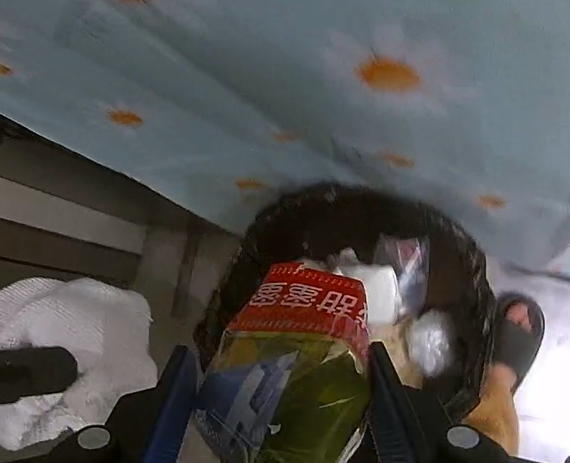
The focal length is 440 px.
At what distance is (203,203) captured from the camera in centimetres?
44.1

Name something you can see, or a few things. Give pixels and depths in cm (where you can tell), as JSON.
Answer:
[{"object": "glossy crinkled packet", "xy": [290, 382], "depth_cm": 10.2}, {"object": "dark sandal", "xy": [520, 333]}, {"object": "bin", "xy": [463, 347], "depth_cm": 33.4}]

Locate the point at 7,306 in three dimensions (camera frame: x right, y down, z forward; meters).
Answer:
(-0.107, 0.028, 0.141)

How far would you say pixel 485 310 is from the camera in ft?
1.017

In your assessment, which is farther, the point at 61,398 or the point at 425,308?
the point at 425,308

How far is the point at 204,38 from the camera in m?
0.150

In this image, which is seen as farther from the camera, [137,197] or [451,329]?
[137,197]

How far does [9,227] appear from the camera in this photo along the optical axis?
74.5 cm

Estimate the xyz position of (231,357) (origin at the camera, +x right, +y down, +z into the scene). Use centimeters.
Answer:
(-1.4, 3.4, 11.3)

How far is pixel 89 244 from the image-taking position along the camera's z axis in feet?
3.131

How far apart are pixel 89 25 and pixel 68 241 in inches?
34.06

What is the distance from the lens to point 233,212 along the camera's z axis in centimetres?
46.9

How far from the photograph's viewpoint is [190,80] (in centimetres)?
19.3

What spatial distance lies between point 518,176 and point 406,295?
0.200 metres

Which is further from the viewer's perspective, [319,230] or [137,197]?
[137,197]

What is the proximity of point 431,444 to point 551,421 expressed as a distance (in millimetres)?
852

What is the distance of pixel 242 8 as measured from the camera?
127 millimetres

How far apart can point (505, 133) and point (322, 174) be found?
187 millimetres
